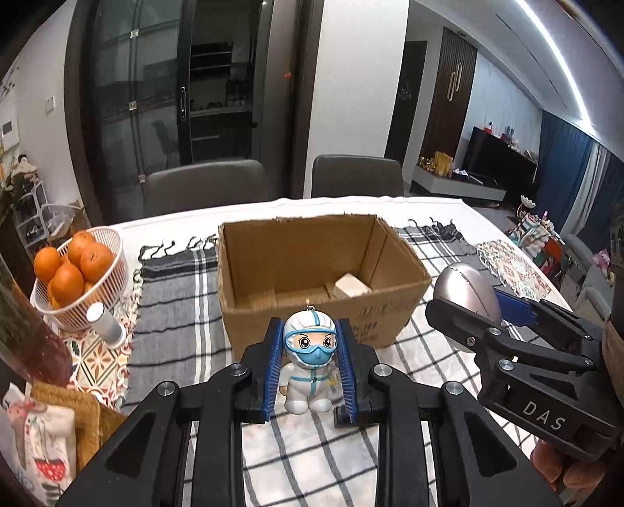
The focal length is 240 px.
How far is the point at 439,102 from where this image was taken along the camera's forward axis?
6.580 ft

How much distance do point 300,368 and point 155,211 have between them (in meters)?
0.669

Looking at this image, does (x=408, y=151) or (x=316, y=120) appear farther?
(x=408, y=151)

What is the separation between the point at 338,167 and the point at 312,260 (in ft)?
1.623

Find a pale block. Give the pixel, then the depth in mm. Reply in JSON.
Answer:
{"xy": [353, 286], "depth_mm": 391}

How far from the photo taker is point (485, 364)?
0.247ft

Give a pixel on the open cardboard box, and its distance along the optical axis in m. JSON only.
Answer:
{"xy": [380, 315], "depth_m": 0.261}

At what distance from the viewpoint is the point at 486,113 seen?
217.9 cm

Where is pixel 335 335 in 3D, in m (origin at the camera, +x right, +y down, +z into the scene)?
(0.012, 0.034, 0.110)

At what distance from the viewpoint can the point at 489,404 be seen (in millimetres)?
60

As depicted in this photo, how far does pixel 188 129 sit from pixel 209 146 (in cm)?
196.2

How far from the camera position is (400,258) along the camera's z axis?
31.2 centimetres

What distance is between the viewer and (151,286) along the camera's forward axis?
38.8 centimetres

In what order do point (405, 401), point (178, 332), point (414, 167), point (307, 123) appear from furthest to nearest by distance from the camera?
point (414, 167) → point (307, 123) → point (178, 332) → point (405, 401)

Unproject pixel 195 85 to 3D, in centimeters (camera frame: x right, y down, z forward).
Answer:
(-159.3, -250.3, 236.6)

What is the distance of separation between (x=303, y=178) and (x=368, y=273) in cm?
127.1

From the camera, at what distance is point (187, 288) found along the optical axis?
39.8 centimetres

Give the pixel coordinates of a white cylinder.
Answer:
(103,321)

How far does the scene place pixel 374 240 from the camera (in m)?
0.366

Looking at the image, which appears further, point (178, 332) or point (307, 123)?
point (307, 123)
